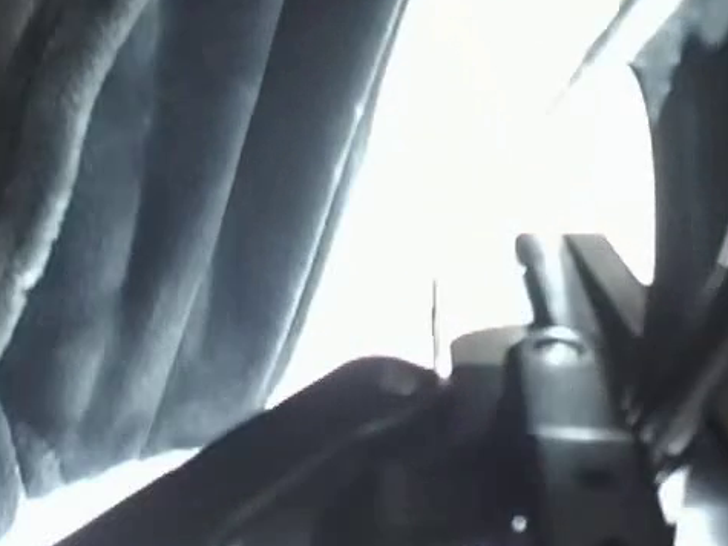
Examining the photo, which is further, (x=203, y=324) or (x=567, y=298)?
(x=203, y=324)

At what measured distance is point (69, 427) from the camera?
30.8 cm

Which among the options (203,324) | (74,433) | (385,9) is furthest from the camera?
(385,9)

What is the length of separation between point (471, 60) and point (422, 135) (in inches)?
5.00

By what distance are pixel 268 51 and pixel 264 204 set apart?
0.175ft

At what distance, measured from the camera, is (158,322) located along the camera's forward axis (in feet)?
1.096

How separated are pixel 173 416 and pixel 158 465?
0.015m

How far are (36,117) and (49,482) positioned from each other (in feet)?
0.342

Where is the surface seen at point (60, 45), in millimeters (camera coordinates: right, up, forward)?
(-70, 53, 257)

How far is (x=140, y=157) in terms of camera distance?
323mm

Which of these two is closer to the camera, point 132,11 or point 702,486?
point 702,486

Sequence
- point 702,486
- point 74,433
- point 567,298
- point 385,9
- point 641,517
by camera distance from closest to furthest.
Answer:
point 641,517 < point 702,486 < point 567,298 < point 74,433 < point 385,9

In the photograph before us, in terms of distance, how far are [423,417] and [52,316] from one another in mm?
200

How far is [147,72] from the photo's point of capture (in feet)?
1.048

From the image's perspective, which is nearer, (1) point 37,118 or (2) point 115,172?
(1) point 37,118

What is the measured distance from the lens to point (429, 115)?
124.0 centimetres

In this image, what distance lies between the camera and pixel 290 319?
1.315 feet

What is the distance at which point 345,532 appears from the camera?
0.126 m

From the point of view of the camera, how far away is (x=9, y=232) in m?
0.245

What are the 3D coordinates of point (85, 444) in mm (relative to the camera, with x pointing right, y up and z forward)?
(-77, -47, 315)

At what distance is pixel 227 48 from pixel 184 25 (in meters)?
0.018

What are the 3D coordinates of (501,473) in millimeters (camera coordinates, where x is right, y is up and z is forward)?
(15, -22, 125)

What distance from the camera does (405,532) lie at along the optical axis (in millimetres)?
125
